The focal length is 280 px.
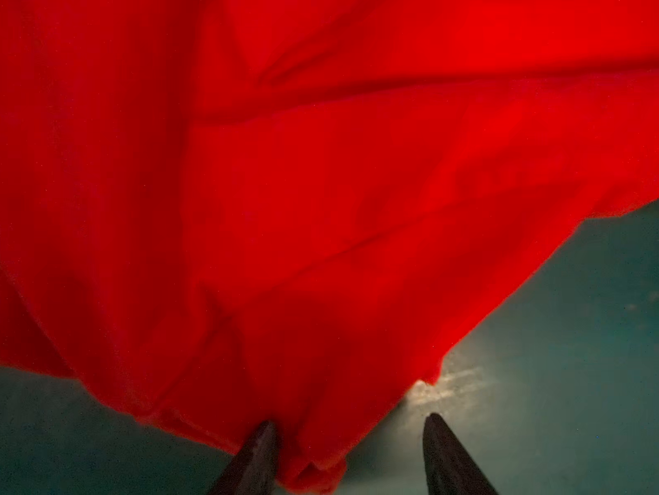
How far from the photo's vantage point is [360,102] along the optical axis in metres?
0.09

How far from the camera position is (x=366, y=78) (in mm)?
86

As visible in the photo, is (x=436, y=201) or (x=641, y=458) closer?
(x=436, y=201)

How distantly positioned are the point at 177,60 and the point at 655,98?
0.15m

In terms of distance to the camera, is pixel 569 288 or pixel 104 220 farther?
pixel 569 288

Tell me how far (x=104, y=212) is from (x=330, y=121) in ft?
0.22

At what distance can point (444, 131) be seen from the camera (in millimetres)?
87

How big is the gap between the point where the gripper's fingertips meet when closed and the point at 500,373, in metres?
0.07

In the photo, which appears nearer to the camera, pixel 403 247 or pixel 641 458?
pixel 403 247

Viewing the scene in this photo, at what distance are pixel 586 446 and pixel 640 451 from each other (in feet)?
0.09

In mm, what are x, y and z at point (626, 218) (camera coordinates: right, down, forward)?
(120, -11, 104)

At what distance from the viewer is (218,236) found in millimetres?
89

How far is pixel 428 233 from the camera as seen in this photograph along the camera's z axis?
9.2 cm

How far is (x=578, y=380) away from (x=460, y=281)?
0.08 meters

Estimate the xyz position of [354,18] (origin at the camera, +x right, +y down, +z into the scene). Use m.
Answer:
(0.008, -0.062, 0.082)

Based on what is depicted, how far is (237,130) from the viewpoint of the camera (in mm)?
86

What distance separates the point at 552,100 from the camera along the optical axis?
8.7cm

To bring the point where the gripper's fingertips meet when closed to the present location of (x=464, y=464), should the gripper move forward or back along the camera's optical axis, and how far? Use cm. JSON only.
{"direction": "back", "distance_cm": 2.7}

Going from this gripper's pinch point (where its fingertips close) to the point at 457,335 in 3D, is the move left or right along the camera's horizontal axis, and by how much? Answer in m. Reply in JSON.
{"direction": "right", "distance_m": 0.037}

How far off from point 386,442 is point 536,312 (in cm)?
7.7

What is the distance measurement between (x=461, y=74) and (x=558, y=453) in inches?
5.78

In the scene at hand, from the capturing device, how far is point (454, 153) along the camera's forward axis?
0.09 meters

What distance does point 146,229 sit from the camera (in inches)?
3.32

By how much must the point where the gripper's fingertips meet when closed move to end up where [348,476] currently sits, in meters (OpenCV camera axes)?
(0.002, 0.028, 0.011)

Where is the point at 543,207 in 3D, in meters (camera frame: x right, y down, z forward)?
(0.075, -0.013, 0.092)
